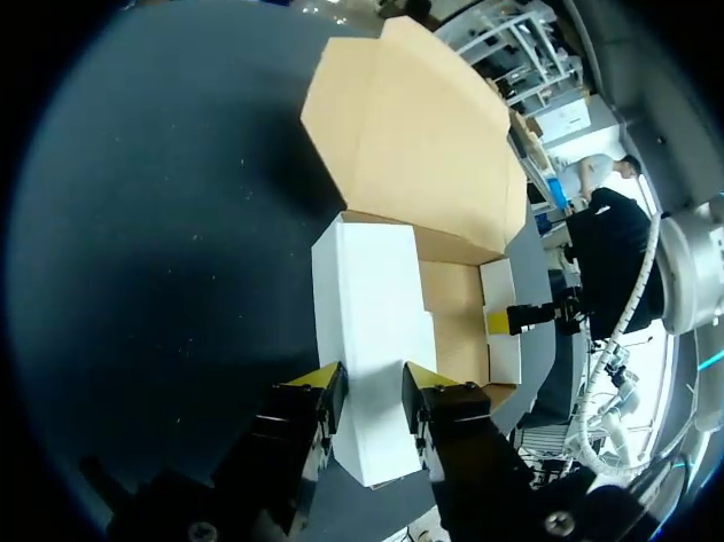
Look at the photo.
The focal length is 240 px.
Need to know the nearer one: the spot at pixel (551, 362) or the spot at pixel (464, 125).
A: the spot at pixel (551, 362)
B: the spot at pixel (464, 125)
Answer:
B: the spot at pixel (464, 125)
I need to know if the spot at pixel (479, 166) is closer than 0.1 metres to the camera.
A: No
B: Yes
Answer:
A: No
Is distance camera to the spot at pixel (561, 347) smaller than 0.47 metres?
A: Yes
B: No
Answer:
B: No
